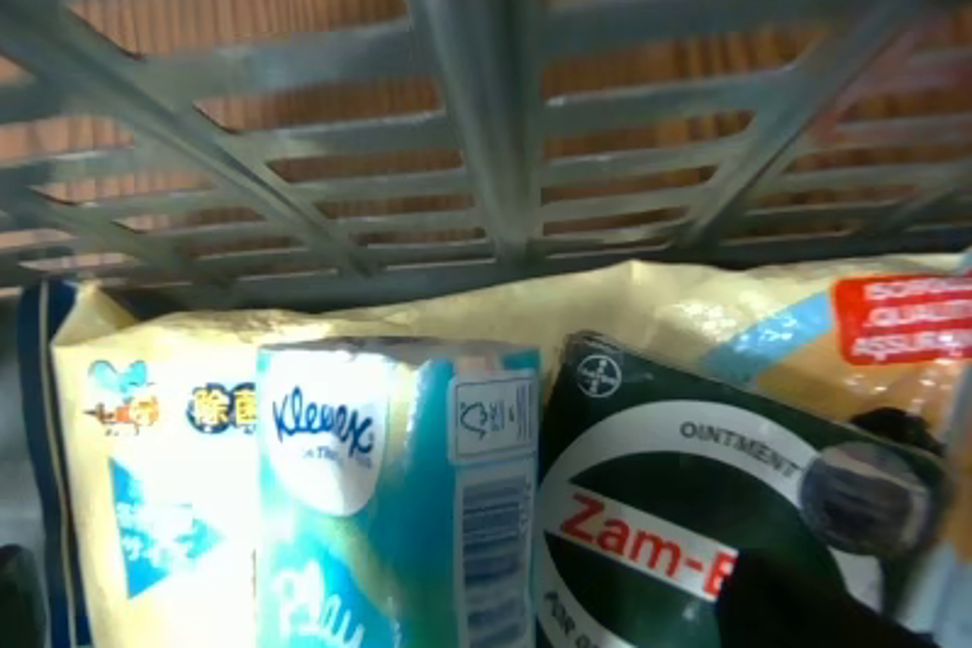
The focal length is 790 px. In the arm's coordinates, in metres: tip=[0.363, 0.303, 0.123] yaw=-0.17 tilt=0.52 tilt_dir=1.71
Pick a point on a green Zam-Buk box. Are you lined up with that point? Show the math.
Green Zam-Buk box: pixel (695, 473)
Going straight down, the gripper lands at: (389, 553)
Error right in the image ~ 0.048 m
Error up in the image ~ 0.009 m
Image right, in the arm's axes = (cos(yaw), sin(yaw)) = (cos(-0.17), sin(-0.17)) = (0.986, -0.169)
Image up, in the arm's axes = (-sin(yaw), cos(yaw)) = (0.169, 0.986)
Move = error right * image right + error up * image up = 0.048 * (0.986, -0.169) + 0.009 * (0.169, 0.986) = (0.049, 0.001) m
New position = tip + move = (0.363, 0.303) + (0.049, 0.001) = (0.412, 0.304) m
Length of the move = sqrt(0.049**2 + 0.001**2) = 0.049 m
Lined up (within 0.02 m)? 0.049 >= 0.02, so no
